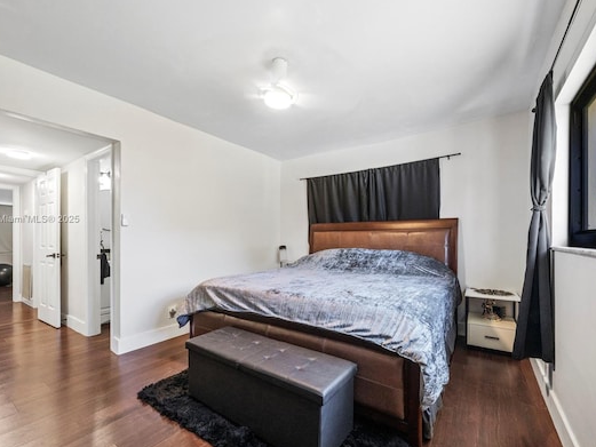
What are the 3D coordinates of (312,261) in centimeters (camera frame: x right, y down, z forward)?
(19, 49, 369)

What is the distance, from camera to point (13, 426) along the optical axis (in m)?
1.70

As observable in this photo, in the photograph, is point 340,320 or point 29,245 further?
point 29,245

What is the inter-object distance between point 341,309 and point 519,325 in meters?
1.22

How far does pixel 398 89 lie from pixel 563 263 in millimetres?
1828

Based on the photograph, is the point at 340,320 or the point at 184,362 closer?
the point at 340,320

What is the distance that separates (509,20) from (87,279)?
14.9 feet

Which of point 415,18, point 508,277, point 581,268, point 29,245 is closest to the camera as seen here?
point 581,268

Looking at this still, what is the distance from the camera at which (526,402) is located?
1936 millimetres

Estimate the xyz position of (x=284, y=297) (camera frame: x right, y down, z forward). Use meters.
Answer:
(-0.10, 0.54, 2.08)

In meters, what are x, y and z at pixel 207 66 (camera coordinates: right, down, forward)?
(-0.71, -1.22, 2.19)

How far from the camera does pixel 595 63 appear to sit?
4.97ft

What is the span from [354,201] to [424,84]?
187cm

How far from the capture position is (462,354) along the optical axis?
2743 mm

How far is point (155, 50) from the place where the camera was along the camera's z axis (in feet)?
6.56

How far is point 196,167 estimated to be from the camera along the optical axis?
11.6 feet

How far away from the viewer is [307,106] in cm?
289

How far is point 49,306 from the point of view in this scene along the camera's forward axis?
12.3 ft

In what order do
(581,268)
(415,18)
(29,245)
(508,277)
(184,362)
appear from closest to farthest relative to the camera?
(581,268)
(415,18)
(184,362)
(508,277)
(29,245)

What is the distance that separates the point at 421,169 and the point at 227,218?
8.74 ft

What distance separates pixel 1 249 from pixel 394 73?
10.6 m

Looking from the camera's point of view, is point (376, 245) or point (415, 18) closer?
point (415, 18)

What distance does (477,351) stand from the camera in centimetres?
281
